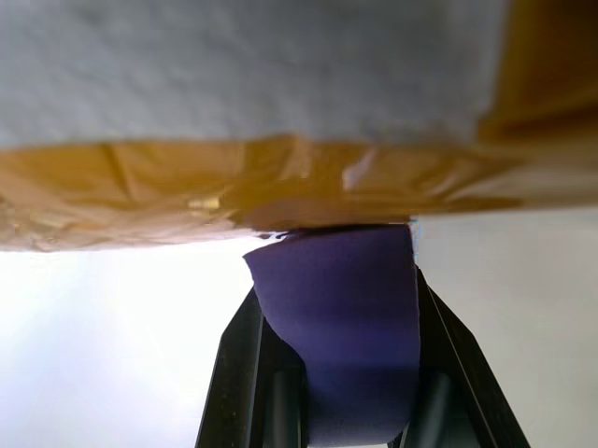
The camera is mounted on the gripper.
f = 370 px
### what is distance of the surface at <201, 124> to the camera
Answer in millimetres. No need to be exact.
Somewhere near 71 mm.

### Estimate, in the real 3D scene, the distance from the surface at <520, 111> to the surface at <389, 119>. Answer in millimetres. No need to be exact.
About 25 mm.

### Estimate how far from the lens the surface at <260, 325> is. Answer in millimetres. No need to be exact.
Around 69 mm.

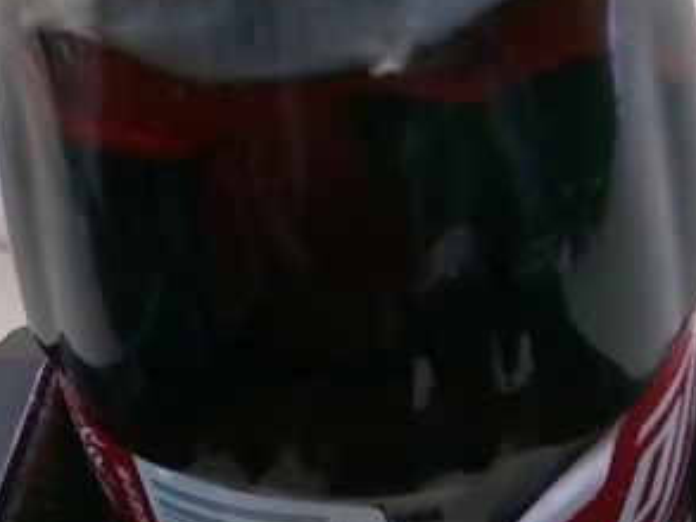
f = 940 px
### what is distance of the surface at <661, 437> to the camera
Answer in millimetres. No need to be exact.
Somewhere near 66 mm.

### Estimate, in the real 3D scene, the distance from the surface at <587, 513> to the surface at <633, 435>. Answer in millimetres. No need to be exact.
About 6 mm.

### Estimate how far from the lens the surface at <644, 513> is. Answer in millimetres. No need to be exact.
Around 67 mm.

